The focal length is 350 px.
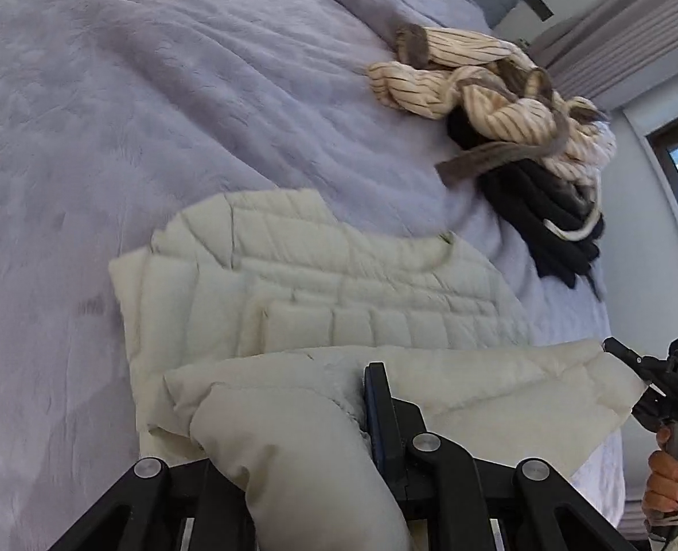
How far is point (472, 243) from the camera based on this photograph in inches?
18.91

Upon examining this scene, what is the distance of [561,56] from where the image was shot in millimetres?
1381

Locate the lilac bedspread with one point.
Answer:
(53, 119)

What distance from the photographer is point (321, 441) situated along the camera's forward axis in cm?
7.0

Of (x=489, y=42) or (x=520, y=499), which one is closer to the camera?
(x=520, y=499)

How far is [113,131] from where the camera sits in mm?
268

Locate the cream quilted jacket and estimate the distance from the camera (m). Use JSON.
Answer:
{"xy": [340, 304], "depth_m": 0.309}

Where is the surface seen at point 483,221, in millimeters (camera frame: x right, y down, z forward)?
(223, -84, 518)

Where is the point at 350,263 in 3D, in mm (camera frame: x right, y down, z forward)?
(11, -11, 330)

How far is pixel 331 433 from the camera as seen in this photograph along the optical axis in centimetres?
7.4

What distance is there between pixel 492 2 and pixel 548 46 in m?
0.623

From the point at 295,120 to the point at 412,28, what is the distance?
37.6 centimetres

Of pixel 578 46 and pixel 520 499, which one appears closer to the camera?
pixel 520 499

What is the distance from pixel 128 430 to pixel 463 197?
0.523m

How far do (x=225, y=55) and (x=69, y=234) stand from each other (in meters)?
0.279

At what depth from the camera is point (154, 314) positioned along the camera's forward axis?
0.216 meters

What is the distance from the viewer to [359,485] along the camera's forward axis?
6.4cm

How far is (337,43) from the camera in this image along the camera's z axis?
1.737ft

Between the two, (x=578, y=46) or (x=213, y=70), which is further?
(x=578, y=46)
